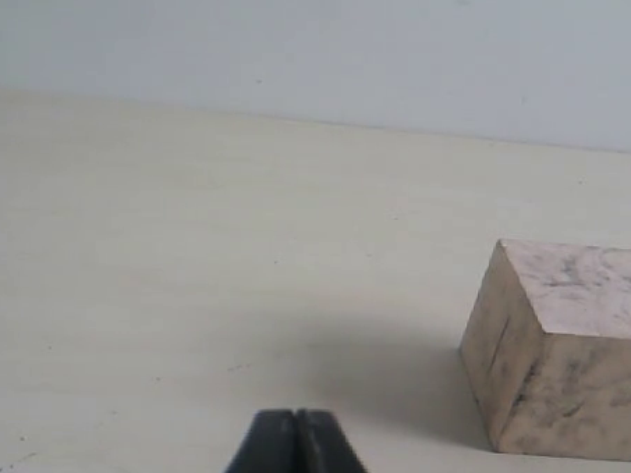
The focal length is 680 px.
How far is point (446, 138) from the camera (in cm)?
66.5
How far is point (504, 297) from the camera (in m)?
0.341
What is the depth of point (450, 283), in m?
0.460
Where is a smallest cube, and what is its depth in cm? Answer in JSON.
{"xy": [582, 351], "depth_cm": 30.0}
